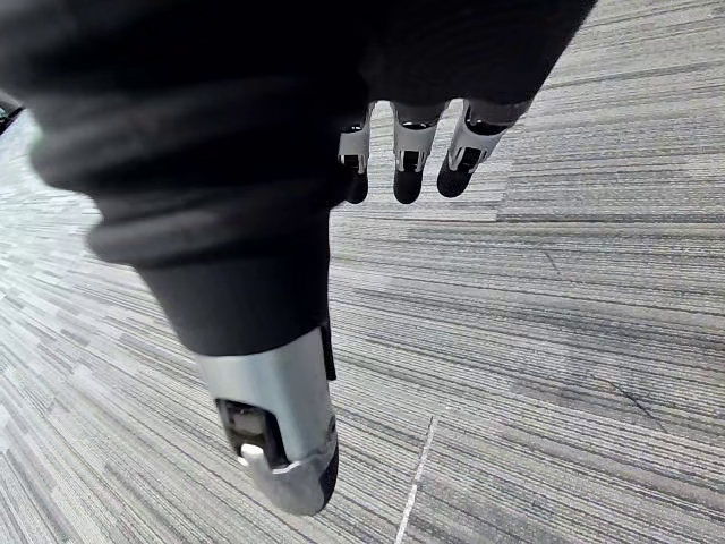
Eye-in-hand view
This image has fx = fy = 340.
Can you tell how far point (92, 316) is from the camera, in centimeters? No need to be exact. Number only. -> 100
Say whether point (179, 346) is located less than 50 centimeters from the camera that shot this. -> No
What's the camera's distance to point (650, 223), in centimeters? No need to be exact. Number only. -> 43
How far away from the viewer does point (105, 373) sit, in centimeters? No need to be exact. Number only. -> 84
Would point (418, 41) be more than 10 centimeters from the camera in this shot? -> No
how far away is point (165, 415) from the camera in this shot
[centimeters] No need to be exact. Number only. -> 68
